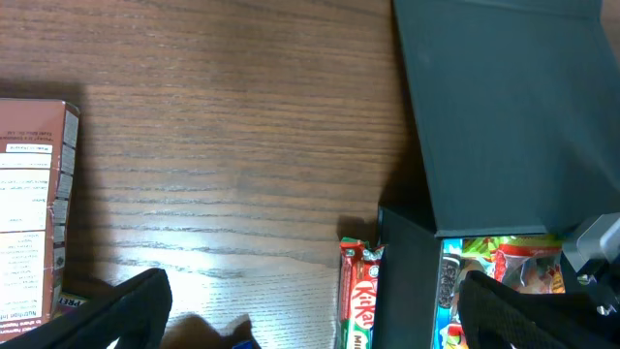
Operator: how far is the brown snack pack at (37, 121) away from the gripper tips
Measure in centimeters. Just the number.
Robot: 18.5
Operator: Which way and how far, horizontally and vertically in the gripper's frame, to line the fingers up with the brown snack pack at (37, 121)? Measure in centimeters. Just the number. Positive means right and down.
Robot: -15.5, -2.2
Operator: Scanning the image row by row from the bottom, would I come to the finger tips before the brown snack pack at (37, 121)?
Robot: yes
